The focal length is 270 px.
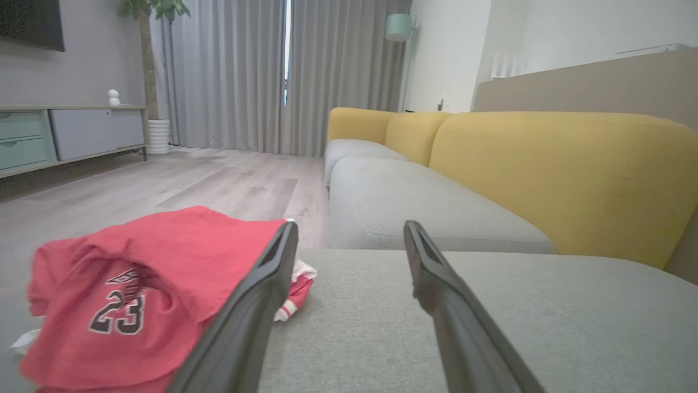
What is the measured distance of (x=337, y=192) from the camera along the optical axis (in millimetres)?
1066

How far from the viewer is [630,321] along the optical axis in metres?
0.315

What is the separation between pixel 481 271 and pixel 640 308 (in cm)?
21.3

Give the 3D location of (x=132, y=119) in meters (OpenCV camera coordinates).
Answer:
(-1.834, -0.759, 2.184)

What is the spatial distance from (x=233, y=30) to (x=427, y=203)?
3.505 m

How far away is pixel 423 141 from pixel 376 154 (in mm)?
317

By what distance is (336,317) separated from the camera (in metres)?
0.280

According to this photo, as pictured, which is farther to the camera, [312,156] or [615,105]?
[312,156]

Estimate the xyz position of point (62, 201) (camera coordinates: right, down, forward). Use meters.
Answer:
(-1.592, -0.045, 1.405)

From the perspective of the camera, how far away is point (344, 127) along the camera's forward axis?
275.8cm

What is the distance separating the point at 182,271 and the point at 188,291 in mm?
24

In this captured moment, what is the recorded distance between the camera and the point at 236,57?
3.176 m

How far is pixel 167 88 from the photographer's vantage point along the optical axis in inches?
124.52

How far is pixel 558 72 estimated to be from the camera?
1125 millimetres

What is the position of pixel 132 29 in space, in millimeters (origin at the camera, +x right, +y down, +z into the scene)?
(-2164, -1794, 2523)

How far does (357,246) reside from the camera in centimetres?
64.8

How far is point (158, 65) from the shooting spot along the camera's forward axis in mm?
2992

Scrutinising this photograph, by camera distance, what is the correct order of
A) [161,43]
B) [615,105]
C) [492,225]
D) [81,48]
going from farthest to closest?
1. [161,43]
2. [81,48]
3. [615,105]
4. [492,225]

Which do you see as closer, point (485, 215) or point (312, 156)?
point (485, 215)

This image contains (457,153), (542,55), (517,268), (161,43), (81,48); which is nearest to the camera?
(517,268)

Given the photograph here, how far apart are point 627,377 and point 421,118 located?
1.844m

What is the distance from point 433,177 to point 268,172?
5.734 ft

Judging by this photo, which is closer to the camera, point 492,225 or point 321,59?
point 492,225
